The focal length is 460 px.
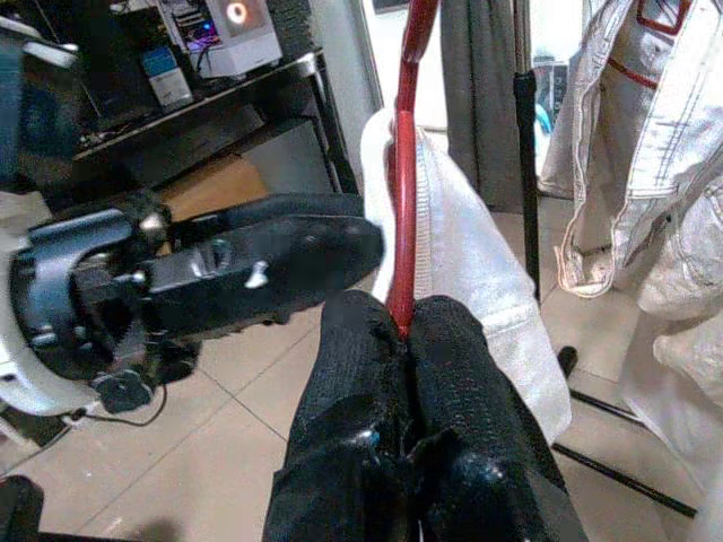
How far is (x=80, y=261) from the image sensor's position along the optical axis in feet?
0.403

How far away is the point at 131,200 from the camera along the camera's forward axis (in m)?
0.139

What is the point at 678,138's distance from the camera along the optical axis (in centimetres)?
44.1

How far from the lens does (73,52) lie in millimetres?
126

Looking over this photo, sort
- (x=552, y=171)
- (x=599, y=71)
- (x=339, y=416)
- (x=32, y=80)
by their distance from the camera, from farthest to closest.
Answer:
(x=552, y=171) > (x=599, y=71) > (x=32, y=80) > (x=339, y=416)

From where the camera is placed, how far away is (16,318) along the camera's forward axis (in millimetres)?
124

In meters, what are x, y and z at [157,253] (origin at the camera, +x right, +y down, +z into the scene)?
(-0.063, -0.004, 0.138)

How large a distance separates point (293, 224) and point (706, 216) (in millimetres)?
512

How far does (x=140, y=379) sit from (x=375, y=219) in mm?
82

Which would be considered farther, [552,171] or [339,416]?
[552,171]

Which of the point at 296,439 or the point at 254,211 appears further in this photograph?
the point at 254,211

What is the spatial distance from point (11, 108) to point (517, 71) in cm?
62.0

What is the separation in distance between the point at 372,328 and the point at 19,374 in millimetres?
108

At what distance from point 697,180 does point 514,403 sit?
0.517 m

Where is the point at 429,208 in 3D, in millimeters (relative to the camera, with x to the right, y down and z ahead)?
(17, -15, 119)

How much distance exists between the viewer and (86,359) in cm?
12.7

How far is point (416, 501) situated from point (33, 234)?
12.5 cm

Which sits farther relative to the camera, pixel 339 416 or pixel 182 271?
pixel 182 271

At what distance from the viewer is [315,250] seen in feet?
0.395

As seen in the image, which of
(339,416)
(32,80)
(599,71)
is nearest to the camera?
(339,416)

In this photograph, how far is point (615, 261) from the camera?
0.545 meters

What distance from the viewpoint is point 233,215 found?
0.153 meters

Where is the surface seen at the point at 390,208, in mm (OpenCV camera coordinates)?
(7, -15, 118)
